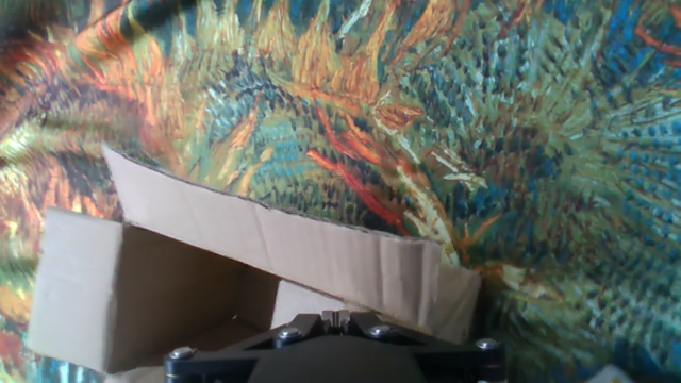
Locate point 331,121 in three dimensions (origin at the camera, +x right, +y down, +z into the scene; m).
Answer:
(-0.010, -0.055, 0.404)

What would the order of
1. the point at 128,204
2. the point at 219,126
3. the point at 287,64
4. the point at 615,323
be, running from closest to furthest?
the point at 128,204 < the point at 615,323 < the point at 287,64 < the point at 219,126

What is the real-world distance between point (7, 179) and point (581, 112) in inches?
24.09

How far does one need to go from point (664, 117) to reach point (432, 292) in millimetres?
211

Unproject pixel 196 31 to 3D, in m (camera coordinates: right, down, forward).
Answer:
(-0.140, -0.148, 0.459)

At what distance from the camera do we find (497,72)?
34.9 centimetres

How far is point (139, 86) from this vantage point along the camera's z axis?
488mm

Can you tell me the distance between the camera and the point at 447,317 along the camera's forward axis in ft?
0.845

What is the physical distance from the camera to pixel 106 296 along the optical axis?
31.2cm

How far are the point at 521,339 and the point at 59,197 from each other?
495 mm

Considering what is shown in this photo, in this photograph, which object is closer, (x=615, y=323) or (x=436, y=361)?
(x=436, y=361)

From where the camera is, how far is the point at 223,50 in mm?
444

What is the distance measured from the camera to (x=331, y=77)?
403 mm

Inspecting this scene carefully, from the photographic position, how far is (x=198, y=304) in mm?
390

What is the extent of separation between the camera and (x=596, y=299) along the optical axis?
12.79 inches

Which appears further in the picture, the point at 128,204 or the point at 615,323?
the point at 615,323

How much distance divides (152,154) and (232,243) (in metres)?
0.261

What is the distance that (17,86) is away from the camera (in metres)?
0.552

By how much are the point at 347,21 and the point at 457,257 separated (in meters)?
0.209

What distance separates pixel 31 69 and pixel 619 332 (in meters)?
0.626

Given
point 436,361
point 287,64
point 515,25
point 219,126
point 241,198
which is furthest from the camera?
point 219,126

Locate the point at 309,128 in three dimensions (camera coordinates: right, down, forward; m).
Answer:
(-0.030, -0.050, 0.412)
